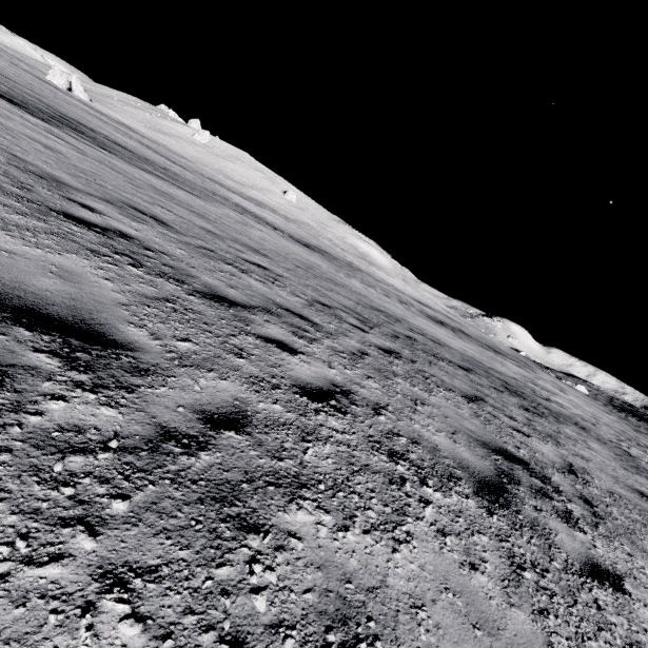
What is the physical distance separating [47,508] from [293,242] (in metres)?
24.4

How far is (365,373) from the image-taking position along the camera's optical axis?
5.18 metres

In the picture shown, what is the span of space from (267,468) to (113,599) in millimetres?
1070

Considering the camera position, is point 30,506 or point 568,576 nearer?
point 30,506

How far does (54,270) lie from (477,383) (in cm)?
1016

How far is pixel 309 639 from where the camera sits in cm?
142

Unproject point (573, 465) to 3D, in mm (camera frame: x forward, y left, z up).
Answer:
(6866, -5148, -2907)

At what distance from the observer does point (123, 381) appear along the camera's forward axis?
2260 mm

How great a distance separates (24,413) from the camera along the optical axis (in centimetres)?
169

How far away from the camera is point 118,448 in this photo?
1783 mm

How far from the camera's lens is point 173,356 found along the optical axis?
9.34 feet

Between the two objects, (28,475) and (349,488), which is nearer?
(28,475)

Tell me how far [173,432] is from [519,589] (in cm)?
267

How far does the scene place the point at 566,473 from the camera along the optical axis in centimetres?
598

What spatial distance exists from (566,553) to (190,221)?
33.5ft

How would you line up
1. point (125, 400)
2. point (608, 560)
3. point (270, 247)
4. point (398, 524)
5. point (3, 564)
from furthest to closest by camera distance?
point (270, 247) > point (608, 560) > point (398, 524) > point (125, 400) > point (3, 564)

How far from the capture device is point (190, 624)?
4.13 ft

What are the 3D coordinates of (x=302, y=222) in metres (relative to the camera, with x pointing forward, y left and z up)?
(68.10, 4.20, 20.41)

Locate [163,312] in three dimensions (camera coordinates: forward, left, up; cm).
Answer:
(351, 165, 12)

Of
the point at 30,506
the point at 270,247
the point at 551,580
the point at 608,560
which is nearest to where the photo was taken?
the point at 30,506

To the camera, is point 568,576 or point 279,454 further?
point 568,576

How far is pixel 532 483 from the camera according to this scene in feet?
15.1

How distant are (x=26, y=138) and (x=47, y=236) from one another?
23.0 feet
